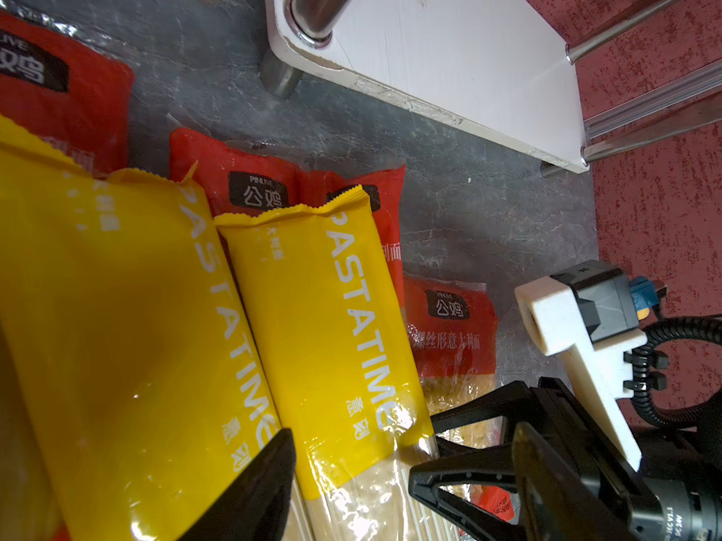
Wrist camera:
- A crop window is centered on the red spaghetti pack located at (x=60, y=89). To re-center it on the glossy yellow spaghetti pack located at (x=310, y=263), which way should it slide, right or left?
- Right
- To remove the red spaghetti pack located at (x=60, y=89) from the shot by discarding one half, right or left, which half goes?
- Left
